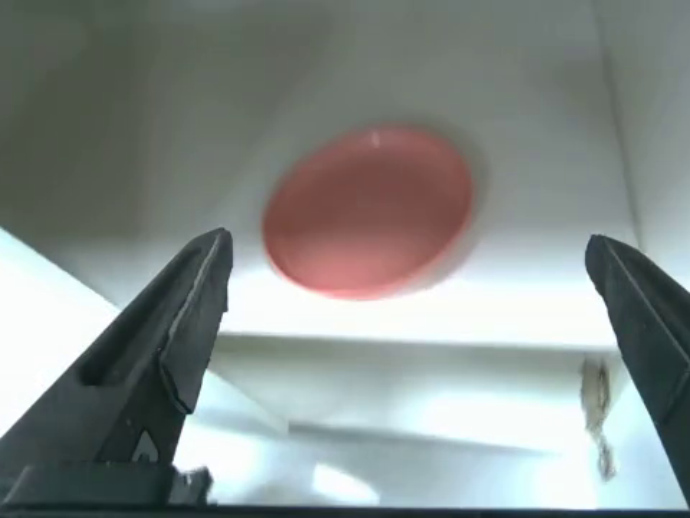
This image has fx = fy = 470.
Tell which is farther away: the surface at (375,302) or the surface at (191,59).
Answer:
The surface at (191,59)
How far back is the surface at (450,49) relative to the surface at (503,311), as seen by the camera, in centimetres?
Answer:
20.8 cm
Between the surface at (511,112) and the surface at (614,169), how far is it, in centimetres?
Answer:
11.6 cm
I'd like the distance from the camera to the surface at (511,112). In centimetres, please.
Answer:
44.3 cm
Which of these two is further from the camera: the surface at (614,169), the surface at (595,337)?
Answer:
The surface at (614,169)
